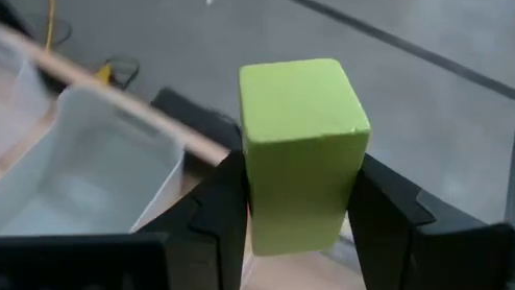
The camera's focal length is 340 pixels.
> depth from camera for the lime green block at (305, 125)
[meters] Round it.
Around 0.08 meters.
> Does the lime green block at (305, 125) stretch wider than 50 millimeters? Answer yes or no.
No.
